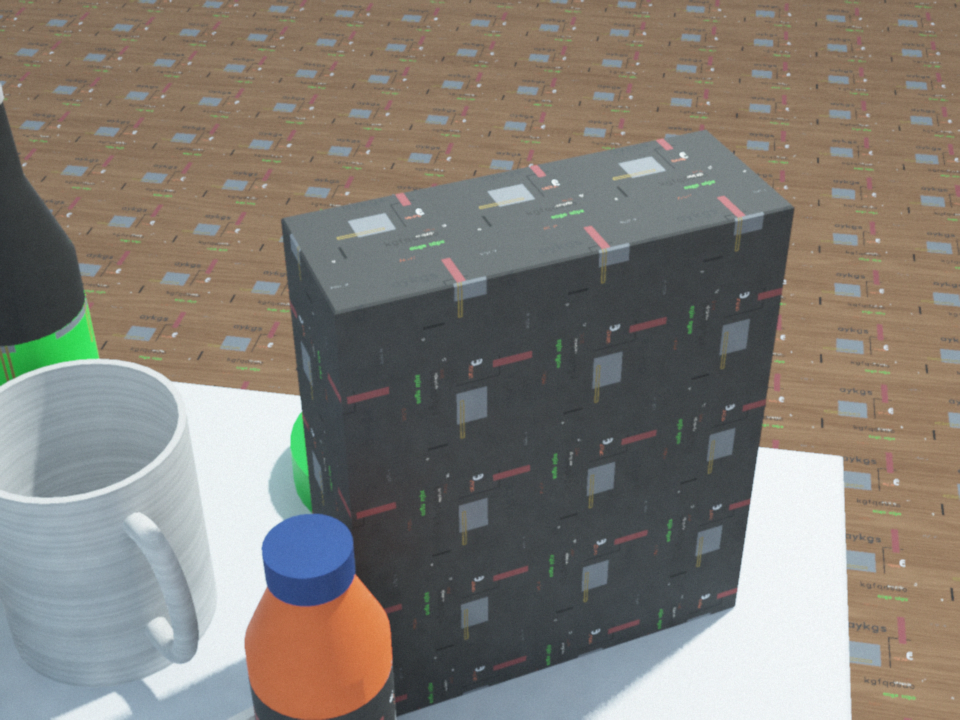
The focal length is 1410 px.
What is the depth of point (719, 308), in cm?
51.8
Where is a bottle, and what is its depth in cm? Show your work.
Location: (317, 630)
Edge pixels: (248, 623), (385, 614)
Size in the image = √((385 - 248)² + (623 - 614)²) = 137 px
True size ≈ 4.7 cm
Distance = focal length × true size / size in the image = 1410 × 4.7 / 137 = 48.4 cm
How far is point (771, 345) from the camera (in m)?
0.540
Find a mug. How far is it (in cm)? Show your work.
Location: (102, 538)
Edge pixels: (69, 362), (123, 683)
Size in the image = √((123 - 69)² + (683 - 362)²) = 326 px
True size ≈ 13.8 cm
Distance = focal length × true size / size in the image = 1410 × 13.8 / 326 = 59.7 cm
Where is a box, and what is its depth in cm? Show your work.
Location: (540, 400)
Edge pixels: (308, 473), (769, 377)
Size in the image = √((769 - 308)² + (473 - 377)²) = 471 px
True size ≈ 18.5 cm
Distance = focal length × true size / size in the image = 1410 × 18.5 / 471 = 55.4 cm
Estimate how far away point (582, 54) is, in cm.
304.0
